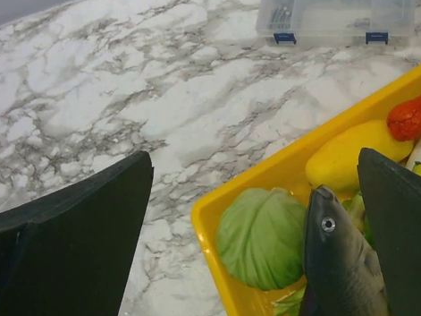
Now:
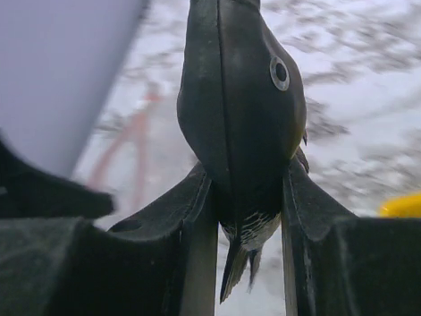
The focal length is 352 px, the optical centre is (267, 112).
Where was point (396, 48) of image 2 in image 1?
[199, 54]
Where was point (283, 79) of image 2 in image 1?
moved
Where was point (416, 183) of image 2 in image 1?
[233, 175]
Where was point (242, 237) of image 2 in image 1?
moved
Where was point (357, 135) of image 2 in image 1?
[177, 145]
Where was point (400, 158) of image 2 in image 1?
[216, 156]
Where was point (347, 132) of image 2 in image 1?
[167, 144]
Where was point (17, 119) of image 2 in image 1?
out of view
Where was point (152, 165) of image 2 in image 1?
out of view
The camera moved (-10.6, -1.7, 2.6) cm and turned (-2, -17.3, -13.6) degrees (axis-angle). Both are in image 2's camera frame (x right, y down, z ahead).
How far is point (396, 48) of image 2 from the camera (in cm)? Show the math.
Match in image 1: (199, 54)
Lens distortion: small
Corrected for the turn = (199, 54) rotated by (2, 17.3, 13.6) degrees = (322, 40)
Parallax in x = 322 - 396 = -74 px
Pixels from centre = 322 - 267 = 55 px
Depth = (focal length · move right - pixels from centre · move ahead) / parallax = (352 · (-10.6) - 55 · 2.6) / (-74) = (-3731.2 - 143) / (-74) = -3874.2 / (-74) = 52.4 cm
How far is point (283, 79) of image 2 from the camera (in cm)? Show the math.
Match in image 1: it moved, so can't triangulate
Depth ≈ 10.6 cm
